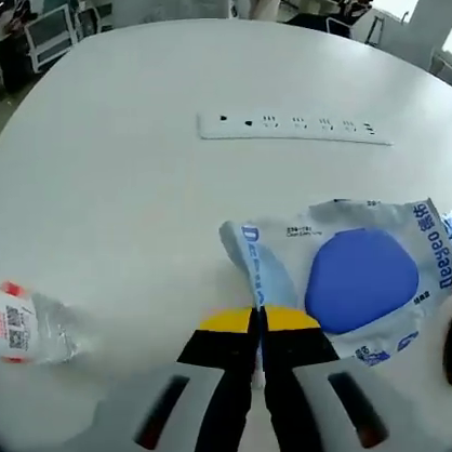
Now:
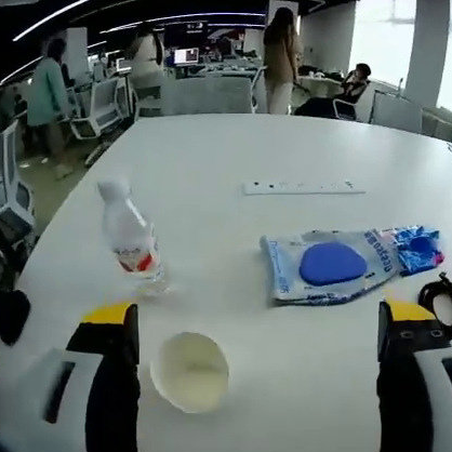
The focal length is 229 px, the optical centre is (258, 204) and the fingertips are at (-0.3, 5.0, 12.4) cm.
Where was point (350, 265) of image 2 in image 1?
[396, 278]
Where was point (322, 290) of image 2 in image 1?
[347, 342]
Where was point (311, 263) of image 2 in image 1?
[329, 279]
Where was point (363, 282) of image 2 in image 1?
[413, 314]
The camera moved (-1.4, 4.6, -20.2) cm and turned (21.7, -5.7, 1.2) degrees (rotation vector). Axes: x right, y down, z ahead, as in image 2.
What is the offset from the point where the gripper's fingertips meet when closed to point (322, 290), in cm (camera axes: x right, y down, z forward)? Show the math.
In image 1: (347, 342)
Lens distortion: too large to triangulate
Depth ≈ 29.2 cm
Right of the camera ≈ 8.9 cm
Down from the camera ≈ 11.8 cm
From the fingertips = (right, down, depth) − fingertips = (8.9, 11.8, 29.2) − (-0.3, 5.0, 12.4) = (9.2, 6.8, 16.8) cm
If I closed now, would that point be between the fingertips? no
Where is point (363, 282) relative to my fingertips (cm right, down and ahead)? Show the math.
In image 1: (413, 314)
Lens distortion: too large to triangulate
Depth ≈ 30.2 cm
Right of the camera ≈ 15.8 cm
Down from the camera ≈ 11.7 cm
From the fingertips = (right, down, depth) − fingertips = (15.8, 11.7, 30.2) − (-0.3, 5.0, 12.4) = (16.1, 6.7, 17.8) cm
If I closed now, would that point be between the fingertips? no
